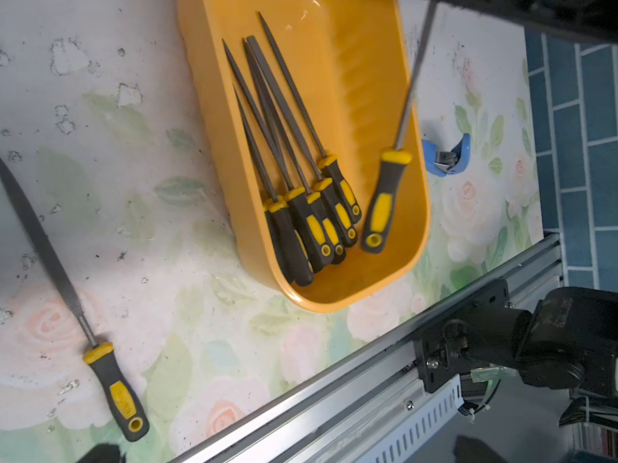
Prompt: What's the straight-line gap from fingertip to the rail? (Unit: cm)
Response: 24.8 cm

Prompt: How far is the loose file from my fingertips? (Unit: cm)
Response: 16.9 cm

